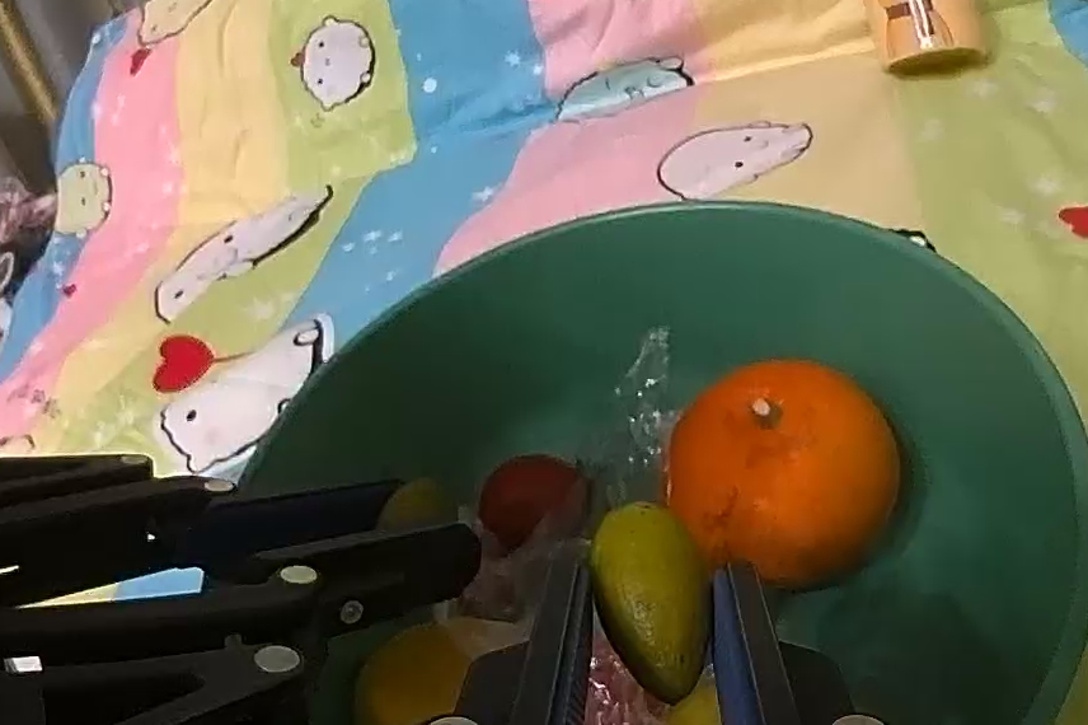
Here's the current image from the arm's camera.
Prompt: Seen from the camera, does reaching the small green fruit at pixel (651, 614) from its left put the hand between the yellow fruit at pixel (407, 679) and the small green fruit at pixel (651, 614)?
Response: Yes

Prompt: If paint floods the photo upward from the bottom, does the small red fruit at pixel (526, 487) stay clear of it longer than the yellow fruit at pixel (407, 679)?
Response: Yes

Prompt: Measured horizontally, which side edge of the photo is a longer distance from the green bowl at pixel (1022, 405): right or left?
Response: Left

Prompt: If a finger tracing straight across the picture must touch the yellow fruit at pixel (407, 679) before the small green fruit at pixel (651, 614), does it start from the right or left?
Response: Left

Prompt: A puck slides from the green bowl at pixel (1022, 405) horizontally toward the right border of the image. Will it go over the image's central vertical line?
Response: No

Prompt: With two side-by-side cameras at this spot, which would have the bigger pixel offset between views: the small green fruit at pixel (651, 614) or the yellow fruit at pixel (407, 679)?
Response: The small green fruit

